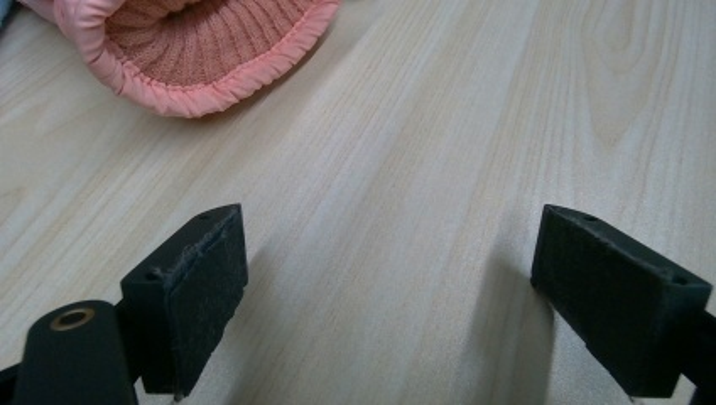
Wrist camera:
Q1. Does point column 488, row 316 lie beyond 4 centimeters of the camera? True or false?
A1. True.

Q2. Camera distance of point column 632, row 105? Use a full sentence.
A2. The depth of point column 632, row 105 is 13 centimeters.

Q3. Tell me how far into the scene point column 495, row 216 sits, measured from the camera. Use a full sentence.
A3. The distance between the camera and point column 495, row 216 comes out to 11 centimeters.

Q4. Check whether point column 218, row 324 lies at a greater depth than point column 252, row 169. True or false?
A4. False.

Q5. How far is point column 495, row 216 from point column 218, row 324? Use a full sentence.
A5. The estimated distance from point column 218, row 324 to point column 495, row 216 is 8 centimeters.

Q6. How far away from the viewer does point column 453, row 382 sit? Use a full sentence.
A6. The distance between the camera and point column 453, row 382 comes out to 9 centimeters.

